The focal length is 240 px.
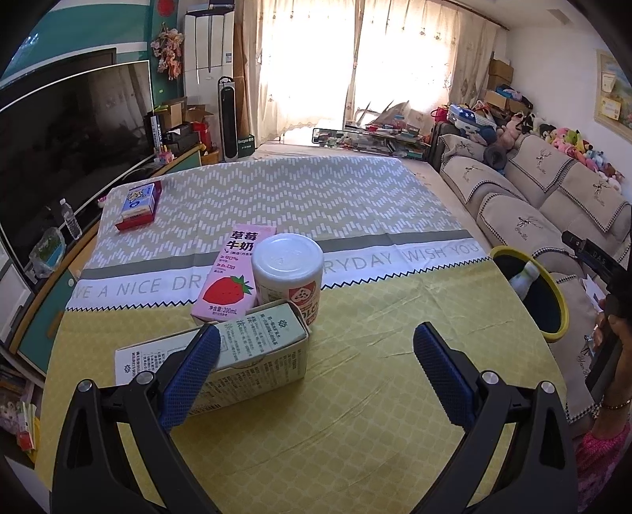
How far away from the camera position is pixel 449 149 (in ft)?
5.870

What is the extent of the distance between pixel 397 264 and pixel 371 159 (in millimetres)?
293

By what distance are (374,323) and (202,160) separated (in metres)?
2.238

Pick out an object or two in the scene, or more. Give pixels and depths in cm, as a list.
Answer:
- green-and-white carton (252,356): 11.3 cm
- table (356,395): 16.4 cm
- white-lidded cup (288,273): 14.1 cm
- small blue-and-red box (138,205): 29.4 cm
- pink strawberry milk carton (233,273): 19.8 cm

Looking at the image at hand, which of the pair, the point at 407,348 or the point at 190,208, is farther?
the point at 190,208

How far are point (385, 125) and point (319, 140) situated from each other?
30.59 inches

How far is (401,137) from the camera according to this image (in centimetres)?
221.6

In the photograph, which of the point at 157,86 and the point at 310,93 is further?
the point at 310,93

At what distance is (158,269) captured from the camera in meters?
0.243

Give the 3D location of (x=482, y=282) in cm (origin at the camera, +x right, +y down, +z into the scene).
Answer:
(21.9, 2.8, 26.0)

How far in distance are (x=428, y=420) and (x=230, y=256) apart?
0.221 metres

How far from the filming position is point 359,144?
230.9cm

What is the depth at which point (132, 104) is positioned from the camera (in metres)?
1.113

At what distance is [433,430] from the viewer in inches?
5.44

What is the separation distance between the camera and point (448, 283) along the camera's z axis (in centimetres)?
25.6

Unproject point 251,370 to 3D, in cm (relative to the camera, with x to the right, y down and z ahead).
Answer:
(-3.4, 6.0, 12.1)

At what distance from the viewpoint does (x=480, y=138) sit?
65.58 inches

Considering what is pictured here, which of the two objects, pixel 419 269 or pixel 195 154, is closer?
pixel 419 269
